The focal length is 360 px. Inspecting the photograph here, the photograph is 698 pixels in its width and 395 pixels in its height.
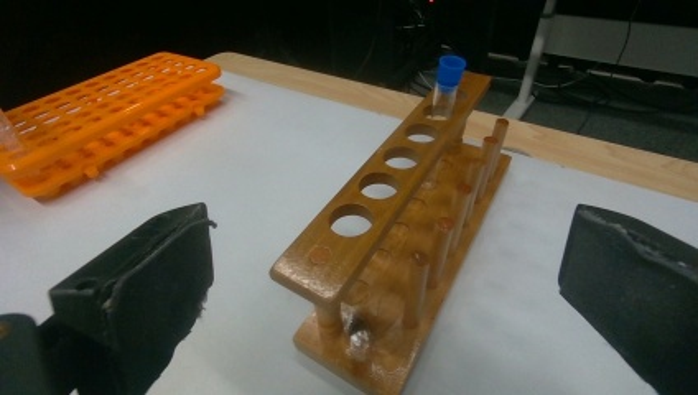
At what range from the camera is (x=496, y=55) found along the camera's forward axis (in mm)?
2013

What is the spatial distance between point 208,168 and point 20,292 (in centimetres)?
17.3

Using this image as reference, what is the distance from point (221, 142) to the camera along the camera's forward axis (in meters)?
0.40

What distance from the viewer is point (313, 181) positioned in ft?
1.11

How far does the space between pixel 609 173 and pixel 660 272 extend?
357 millimetres

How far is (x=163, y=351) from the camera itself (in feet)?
0.23

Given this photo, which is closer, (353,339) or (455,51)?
(353,339)

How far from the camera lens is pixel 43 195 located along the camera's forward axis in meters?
0.33

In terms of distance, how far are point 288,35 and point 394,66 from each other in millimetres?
494

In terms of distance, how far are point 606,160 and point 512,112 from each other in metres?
1.31

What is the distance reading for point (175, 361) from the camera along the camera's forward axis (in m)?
0.22

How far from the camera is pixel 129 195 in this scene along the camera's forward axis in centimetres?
34.1

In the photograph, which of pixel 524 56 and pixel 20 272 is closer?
pixel 20 272

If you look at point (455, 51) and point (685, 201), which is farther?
point (455, 51)

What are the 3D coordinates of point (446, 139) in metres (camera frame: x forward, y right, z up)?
(0.233, 0.064, 0.038)

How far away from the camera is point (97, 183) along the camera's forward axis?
0.36 meters

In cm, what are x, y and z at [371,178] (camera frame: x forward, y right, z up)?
(20.9, 1.3, 1.1)
